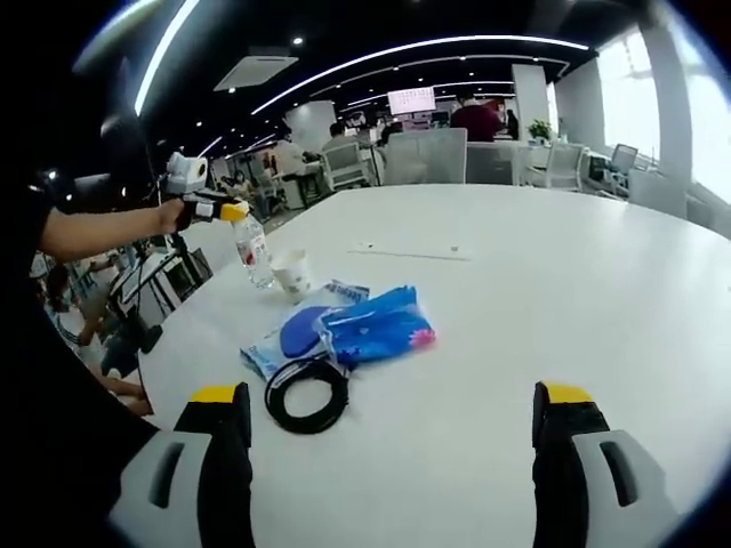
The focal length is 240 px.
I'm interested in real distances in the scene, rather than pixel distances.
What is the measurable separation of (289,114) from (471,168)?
17.347 ft

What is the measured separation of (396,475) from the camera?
18.2cm

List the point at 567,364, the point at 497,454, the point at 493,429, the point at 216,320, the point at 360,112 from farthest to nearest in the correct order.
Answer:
1. the point at 360,112
2. the point at 216,320
3. the point at 567,364
4. the point at 493,429
5. the point at 497,454

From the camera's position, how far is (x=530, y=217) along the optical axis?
58.6 centimetres

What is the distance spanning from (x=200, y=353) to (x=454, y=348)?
1.565 feet

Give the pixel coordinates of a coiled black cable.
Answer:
[306, 395]

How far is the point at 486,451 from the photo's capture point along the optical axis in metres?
0.182

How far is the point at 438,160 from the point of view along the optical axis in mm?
1014

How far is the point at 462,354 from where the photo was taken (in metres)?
0.292

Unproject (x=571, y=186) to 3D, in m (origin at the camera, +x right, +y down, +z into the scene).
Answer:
(1.826, -0.894, 1.687)

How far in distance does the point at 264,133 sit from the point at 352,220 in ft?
18.917

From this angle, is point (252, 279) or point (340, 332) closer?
point (340, 332)

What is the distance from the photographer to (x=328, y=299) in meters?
0.431

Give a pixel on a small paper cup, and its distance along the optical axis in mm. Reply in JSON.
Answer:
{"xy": [294, 273], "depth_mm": 415}

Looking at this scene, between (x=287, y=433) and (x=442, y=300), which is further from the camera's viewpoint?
(x=442, y=300)

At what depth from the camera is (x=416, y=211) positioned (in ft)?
2.440

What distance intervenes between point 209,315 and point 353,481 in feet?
1.675

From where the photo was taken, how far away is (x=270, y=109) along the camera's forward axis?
4.161 meters

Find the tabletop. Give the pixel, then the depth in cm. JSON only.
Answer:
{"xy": [549, 298], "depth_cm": 33.0}

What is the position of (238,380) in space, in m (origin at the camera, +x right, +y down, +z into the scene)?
(-0.232, 0.163, 0.312)
